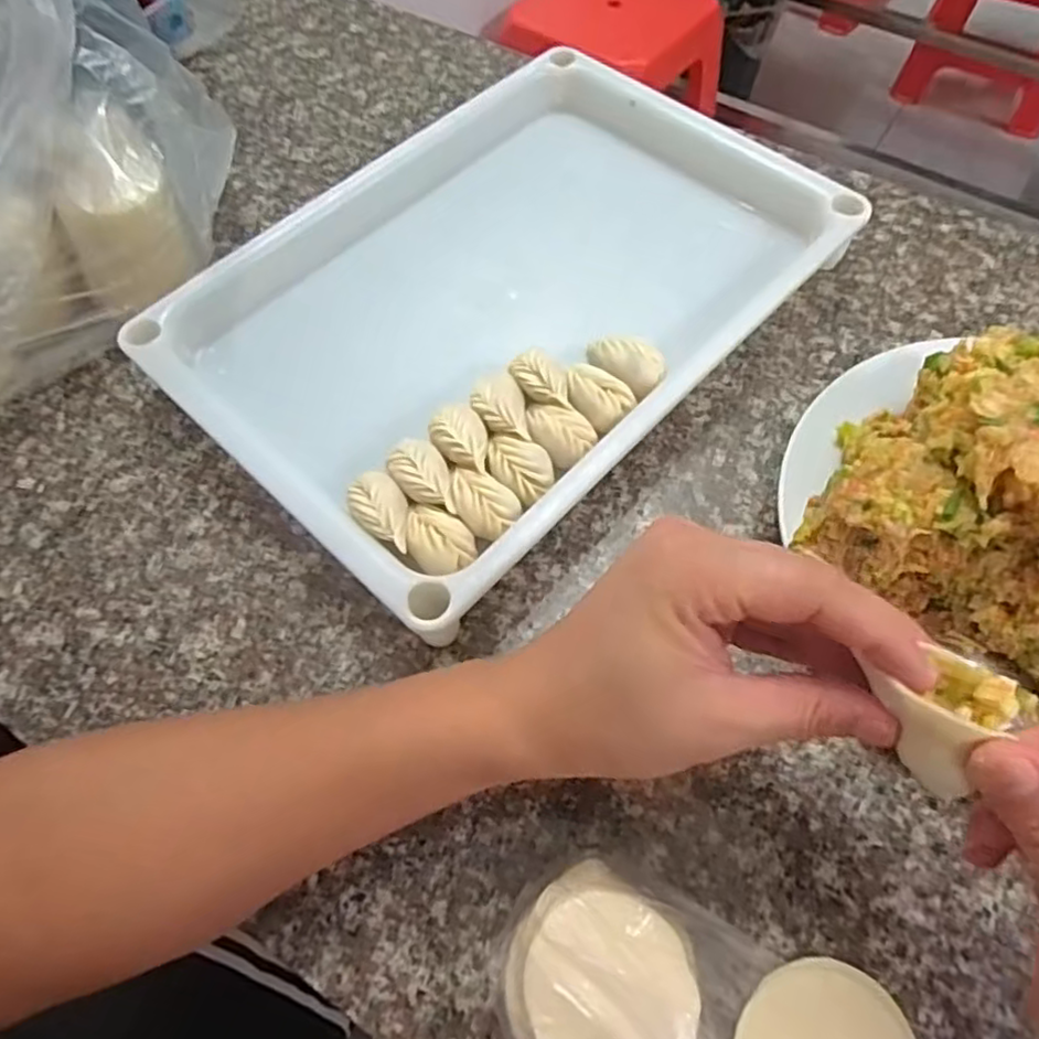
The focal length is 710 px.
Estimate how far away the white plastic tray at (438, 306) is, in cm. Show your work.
Opposite edges: (301, 524), (715, 121)
Real size ≈ 35.1 cm
Apparent size = √((715 - 301)² + (524 - 121)²) = 578 px
Depth = focal length · real size / apparent size = 710 · 35.1 / 578 = 43.1 cm
